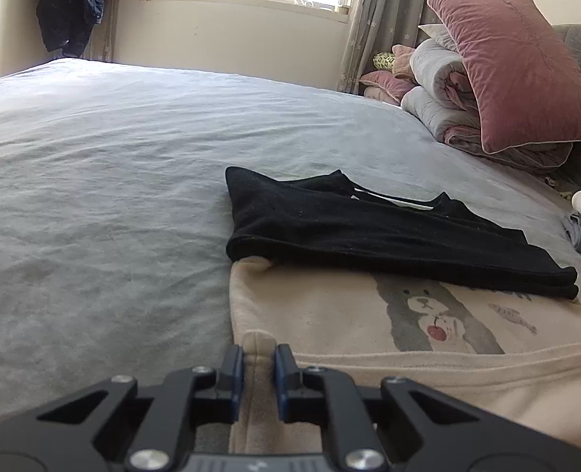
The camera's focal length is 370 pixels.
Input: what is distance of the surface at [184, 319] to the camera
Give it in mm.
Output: That's 194 mm.
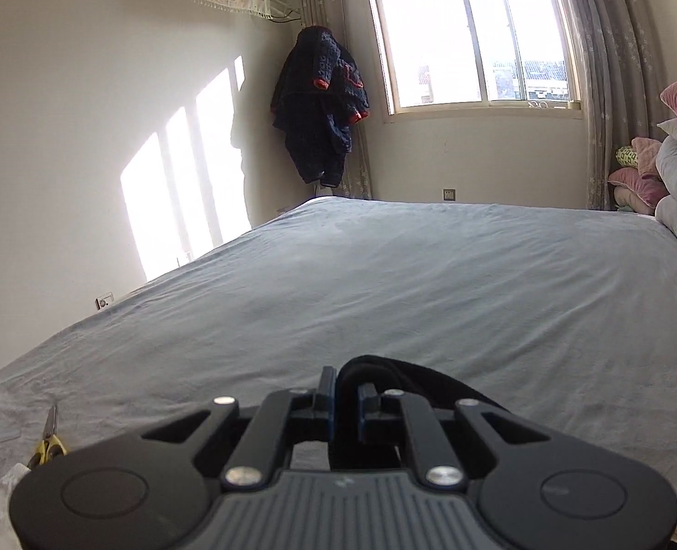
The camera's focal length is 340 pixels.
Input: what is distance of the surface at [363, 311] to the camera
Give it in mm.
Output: That's 588 mm.
